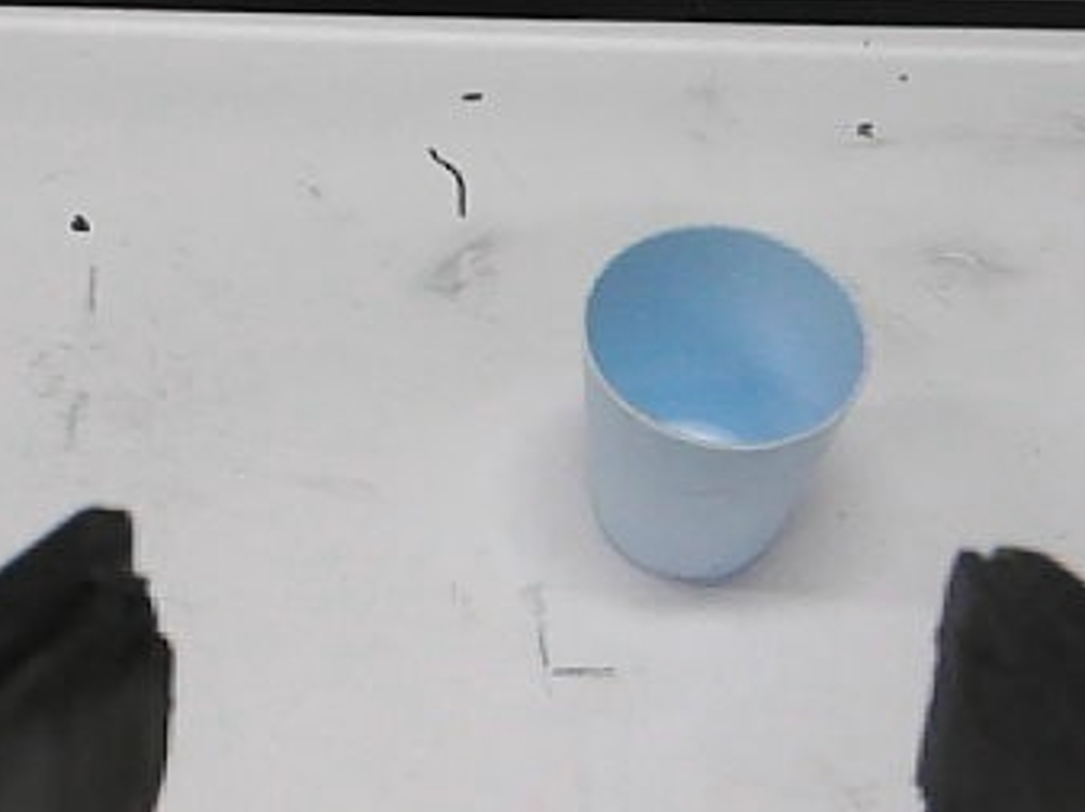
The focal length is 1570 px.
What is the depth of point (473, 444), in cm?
48.1
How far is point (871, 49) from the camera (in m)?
0.62
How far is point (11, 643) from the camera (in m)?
0.09
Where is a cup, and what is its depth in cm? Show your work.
Position in the image: (723, 341)
Endpoints: (725, 229), (725, 576)
Apparent size = 576 − 229 = 347 px
Physical size ≈ 9.9 cm
Depth = focal length × physical size ÷ apparent size = 1570 × 9.9 ÷ 347 = 44.8 cm
